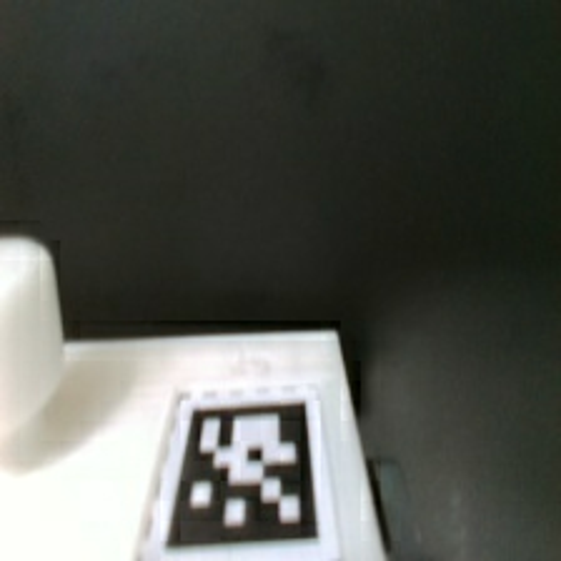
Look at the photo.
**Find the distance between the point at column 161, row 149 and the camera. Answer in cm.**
It's about 9.5cm away.

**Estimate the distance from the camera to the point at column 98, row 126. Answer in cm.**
Maybe 9.5cm.

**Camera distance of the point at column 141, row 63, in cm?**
The camera is 9.2cm from the point at column 141, row 63.

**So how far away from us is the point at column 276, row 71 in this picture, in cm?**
Around 9.1cm.

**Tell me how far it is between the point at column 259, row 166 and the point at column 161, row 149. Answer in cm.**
About 2.3cm apart.

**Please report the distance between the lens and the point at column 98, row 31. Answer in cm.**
Its depth is about 9.1cm.

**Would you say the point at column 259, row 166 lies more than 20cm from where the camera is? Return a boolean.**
false

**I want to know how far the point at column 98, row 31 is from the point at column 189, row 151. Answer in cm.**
roughly 2.5cm

